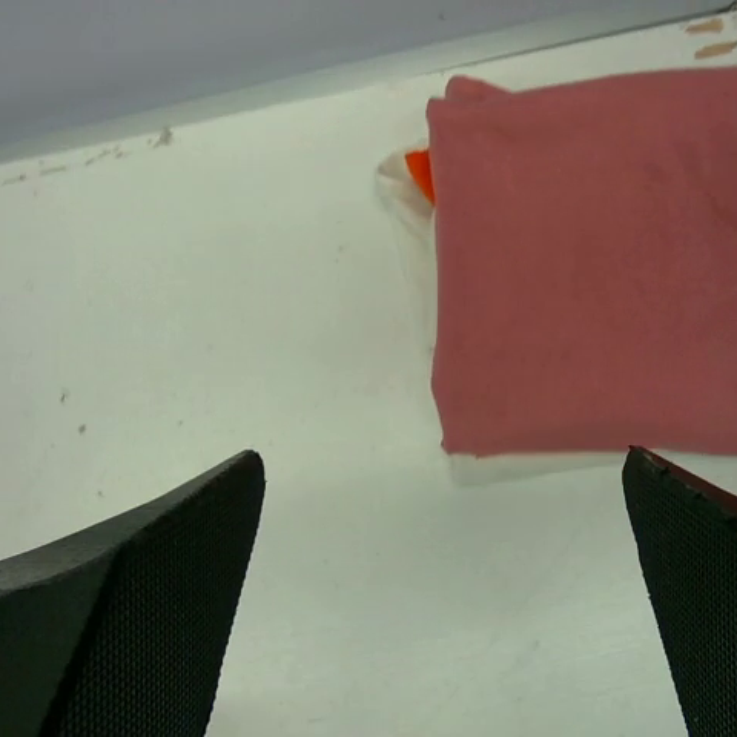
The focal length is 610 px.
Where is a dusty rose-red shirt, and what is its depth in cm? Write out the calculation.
Position in the image: (653, 261)
Edge pixels: (673, 71), (680, 450)
Size in the image = sqrt((680 - 673)**2 + (450 - 71)**2) = 379 px
Actual size ~ 21.2 cm
Distance = focal length * actual size / size in the image = 610 * 21.2 / 379 = 34.1 cm
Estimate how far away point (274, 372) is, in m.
0.416
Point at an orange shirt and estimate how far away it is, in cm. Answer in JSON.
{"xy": [421, 172], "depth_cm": 36.8}
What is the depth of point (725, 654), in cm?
9.8
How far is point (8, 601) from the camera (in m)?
0.064
